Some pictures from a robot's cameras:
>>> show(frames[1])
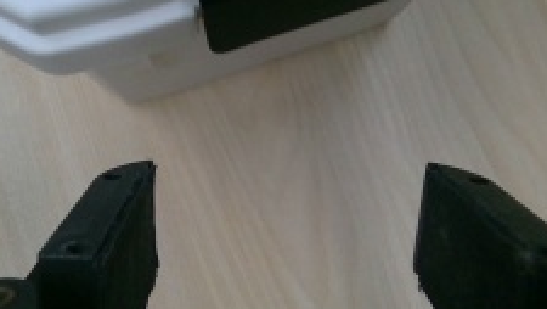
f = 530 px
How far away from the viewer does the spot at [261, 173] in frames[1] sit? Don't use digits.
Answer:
Twenty-seven centimetres.
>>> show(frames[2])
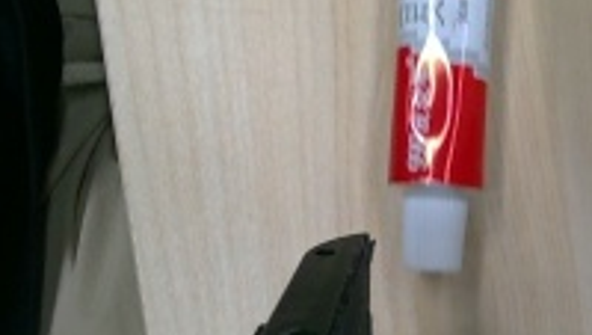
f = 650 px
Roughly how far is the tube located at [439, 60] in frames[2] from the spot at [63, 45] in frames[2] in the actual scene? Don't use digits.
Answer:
Eighteen centimetres.
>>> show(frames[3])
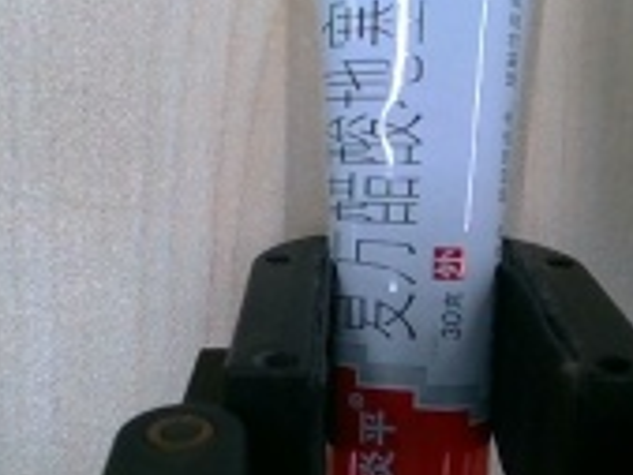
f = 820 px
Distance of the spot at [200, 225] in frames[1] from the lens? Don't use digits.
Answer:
Twenty-six centimetres.
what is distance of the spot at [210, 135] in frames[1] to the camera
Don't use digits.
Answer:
Twenty-seven centimetres.
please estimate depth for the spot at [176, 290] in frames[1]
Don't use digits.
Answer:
Twenty-six centimetres.
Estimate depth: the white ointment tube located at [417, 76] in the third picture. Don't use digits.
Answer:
Eight centimetres.
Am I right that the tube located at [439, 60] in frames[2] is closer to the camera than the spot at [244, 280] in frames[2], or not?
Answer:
Yes.
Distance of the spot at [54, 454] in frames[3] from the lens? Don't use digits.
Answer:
Twelve centimetres.
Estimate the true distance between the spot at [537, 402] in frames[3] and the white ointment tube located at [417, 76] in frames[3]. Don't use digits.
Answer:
Three centimetres.
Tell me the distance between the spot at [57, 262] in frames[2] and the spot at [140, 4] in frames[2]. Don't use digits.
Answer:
Twelve centimetres.
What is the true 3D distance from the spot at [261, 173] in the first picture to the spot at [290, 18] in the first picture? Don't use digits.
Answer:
Thirteen centimetres.
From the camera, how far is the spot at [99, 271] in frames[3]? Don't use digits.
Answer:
Eleven centimetres.
